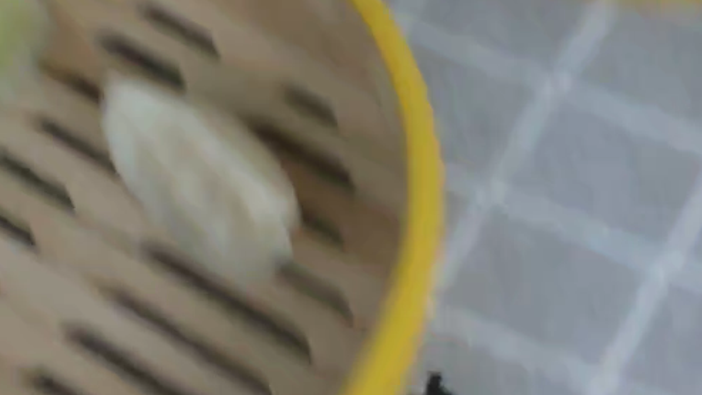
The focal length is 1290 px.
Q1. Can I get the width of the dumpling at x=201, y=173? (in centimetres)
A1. 3.2 cm

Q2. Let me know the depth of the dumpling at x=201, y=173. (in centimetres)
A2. 29.2 cm

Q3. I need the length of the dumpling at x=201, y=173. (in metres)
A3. 0.060 m

